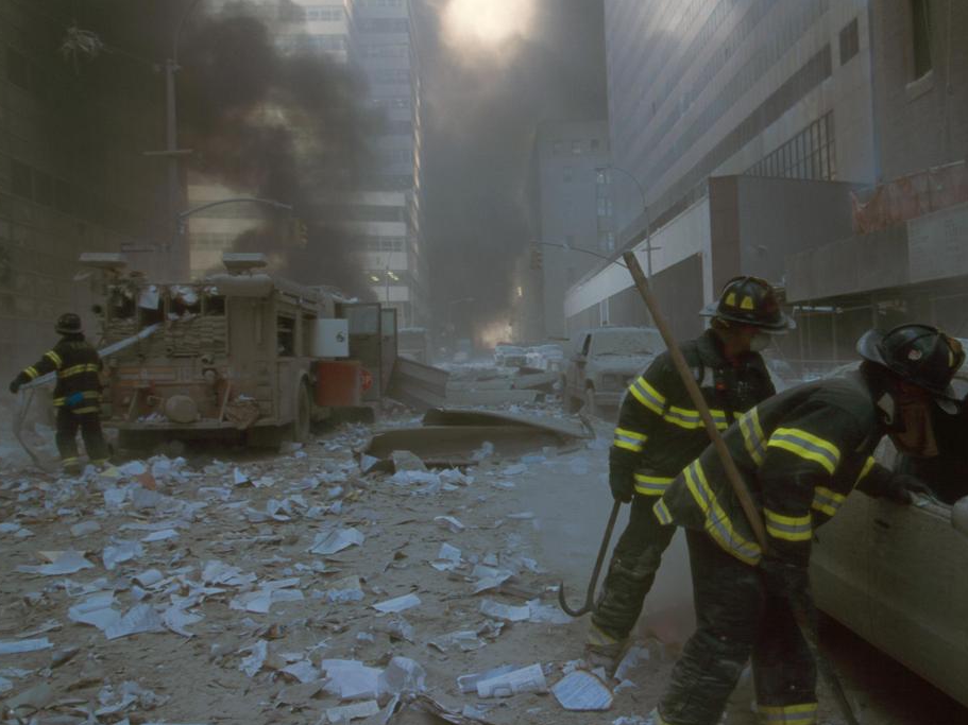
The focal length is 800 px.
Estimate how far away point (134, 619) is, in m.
4.172
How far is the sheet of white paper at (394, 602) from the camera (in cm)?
446.5
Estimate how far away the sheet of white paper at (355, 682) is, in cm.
341.2
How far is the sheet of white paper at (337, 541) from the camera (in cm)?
581.6
